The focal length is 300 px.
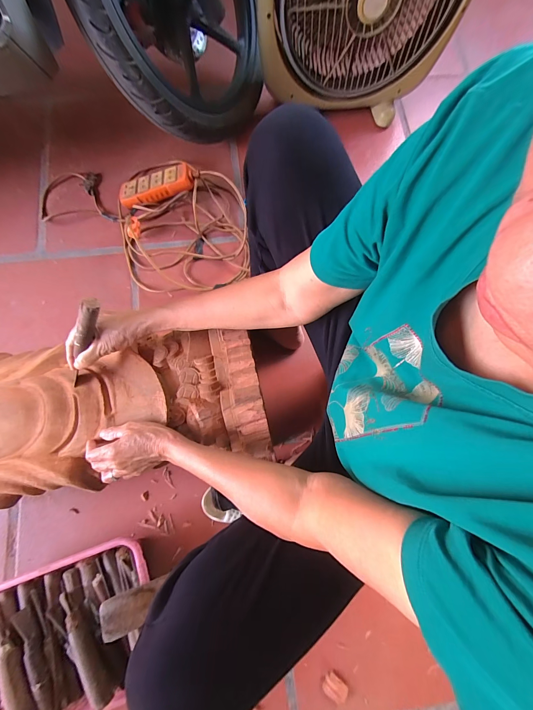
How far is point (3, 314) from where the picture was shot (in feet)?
2.24

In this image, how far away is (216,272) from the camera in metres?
0.76

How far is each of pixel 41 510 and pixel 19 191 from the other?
0.79m

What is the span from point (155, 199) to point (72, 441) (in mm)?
578

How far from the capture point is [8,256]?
727mm

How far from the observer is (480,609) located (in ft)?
0.49

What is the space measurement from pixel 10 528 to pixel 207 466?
520 millimetres

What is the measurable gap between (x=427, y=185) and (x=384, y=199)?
38mm

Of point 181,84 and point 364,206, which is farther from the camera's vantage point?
point 181,84

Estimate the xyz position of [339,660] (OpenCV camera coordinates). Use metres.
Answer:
(0.138, 0.575, 0.564)

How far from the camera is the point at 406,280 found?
0.833ft

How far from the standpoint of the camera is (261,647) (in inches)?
11.41

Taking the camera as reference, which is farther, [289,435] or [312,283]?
[289,435]

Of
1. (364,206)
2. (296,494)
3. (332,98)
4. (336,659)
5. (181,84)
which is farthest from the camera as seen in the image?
(332,98)

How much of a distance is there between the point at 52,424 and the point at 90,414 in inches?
2.35

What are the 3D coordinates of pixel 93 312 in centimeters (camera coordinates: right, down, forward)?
(-22.6, -5.6, 39.1)

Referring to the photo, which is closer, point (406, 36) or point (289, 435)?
point (289, 435)

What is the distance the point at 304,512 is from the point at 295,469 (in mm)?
61

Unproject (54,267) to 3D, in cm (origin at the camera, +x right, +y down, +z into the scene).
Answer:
(-52.2, -21.5, 73.8)

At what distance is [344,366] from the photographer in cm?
38.1

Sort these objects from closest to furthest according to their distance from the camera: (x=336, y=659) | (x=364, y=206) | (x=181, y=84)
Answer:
1. (x=364, y=206)
2. (x=336, y=659)
3. (x=181, y=84)

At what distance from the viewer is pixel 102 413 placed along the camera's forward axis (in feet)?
1.58

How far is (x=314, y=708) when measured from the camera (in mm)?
543
